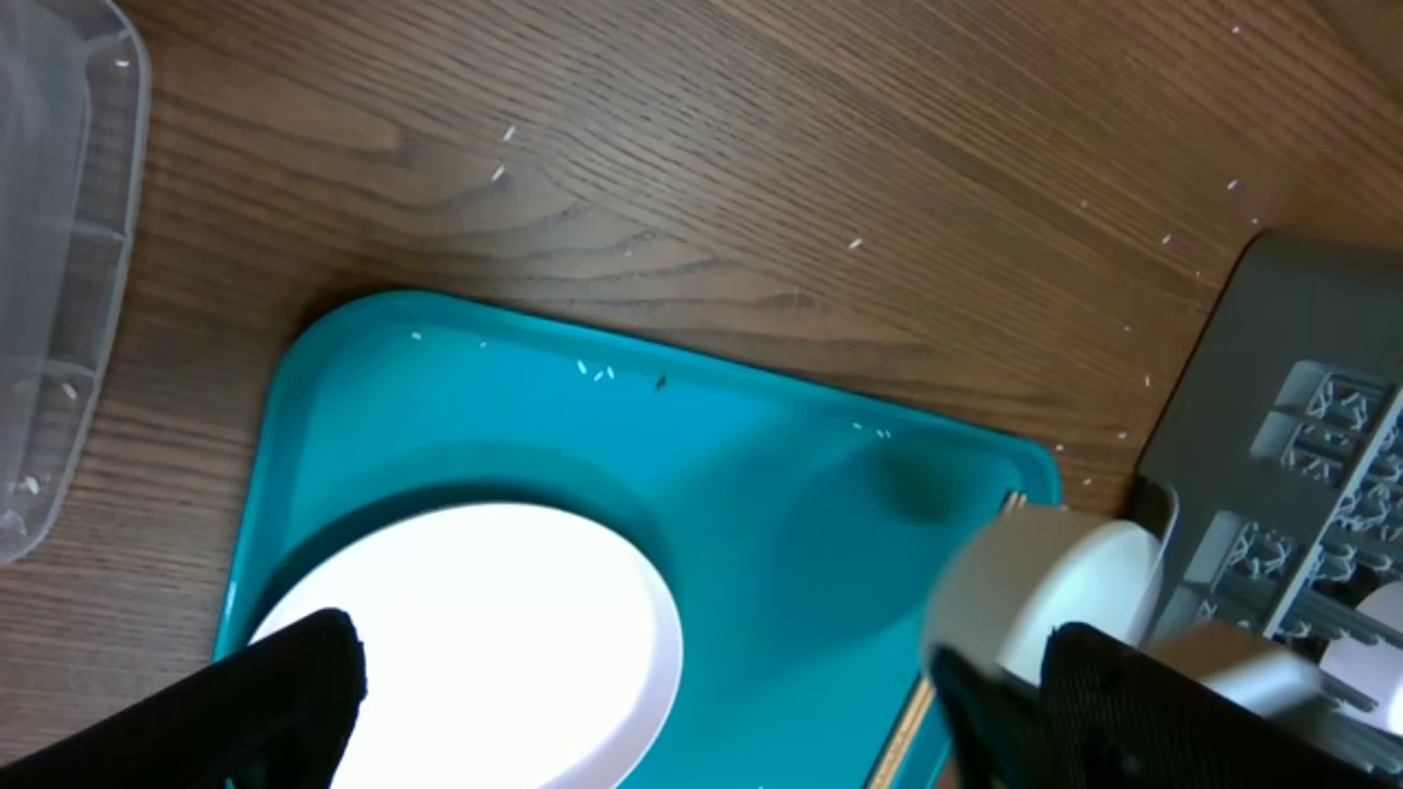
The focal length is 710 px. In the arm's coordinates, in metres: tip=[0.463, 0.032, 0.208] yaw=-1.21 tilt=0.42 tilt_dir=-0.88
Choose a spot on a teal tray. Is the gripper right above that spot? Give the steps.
Teal tray: at (796, 494)
Going straight down, the gripper lands at: (495, 328)
Gap right in the image ≈ 0.140 m
Gap up in the image ≈ -0.099 m
Image right, in the arm's axes = (cos(yaw), sin(yaw)) = (cos(-1.21), sin(-1.21)) = (0.353, -0.936)
Image up, in the arm's axes = (-sin(yaw), cos(yaw)) = (0.936, 0.353)
Move = gap right × image right + gap up × image up = 0.140 × (0.353, -0.936) + (-0.099) × (0.936, 0.353) = (-0.043, -0.166) m
New position = tip + move = (0.463, 0.032) + (-0.043, -0.166) = (0.420, -0.134) m
Distance to move = √((-0.043)² + (-0.166)²) = 0.171 m
Lined up (within 0.02 m)? 0.171 ≥ 0.02, so no
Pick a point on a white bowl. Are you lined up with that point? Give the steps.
White bowl: at (509, 603)
Going straight down, the gripper lands at: (495, 328)
Gap right in the image ≈ -0.005 m
Gap up in the image ≈ -0.120 m
Image right, in the arm's axes = (cos(yaw), sin(yaw)) = (cos(-1.21), sin(-1.21)) = (0.353, -0.936)
Image up, in the arm's axes = (-sin(yaw), cos(yaw)) = (0.936, 0.353)
Move = gap right × image right + gap up × image up = -0.005 × (0.353, -0.936) + (-0.120) × (0.936, 0.353) = (-0.114, -0.038) m
New position = tip + move = (0.463, 0.032) + (-0.114, -0.038) = (0.349, -0.006) m
Distance to move = √((-0.114)² + (-0.038)²) = 0.120 m
Lined up (within 0.02 m)? 0.120 ≥ 0.02, so no
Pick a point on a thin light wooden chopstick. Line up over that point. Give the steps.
Thin light wooden chopstick: at (899, 730)
Going straight down, the gripper lands at: (495, 328)
Gap right in the image ≈ 0.224 m
Gap up in the image ≈ -0.281 m
Image right, in the arm's axes = (cos(yaw), sin(yaw)) = (cos(-1.21), sin(-1.21)) = (0.353, -0.936)
Image up, in the arm's axes = (-sin(yaw), cos(yaw)) = (0.936, 0.353)
Move = gap right × image right + gap up × image up = 0.224 × (0.353, -0.936) + (-0.281) × (0.936, 0.353) = (-0.184, -0.309) m
New position = tip + move = (0.463, 0.032) + (-0.184, -0.309) = (0.279, -0.277) m
Distance to move = √((-0.184)² + (-0.309)²) = 0.360 m
Already lined up (within 0.02 m)? 0.360 ≥ 0.02, so no
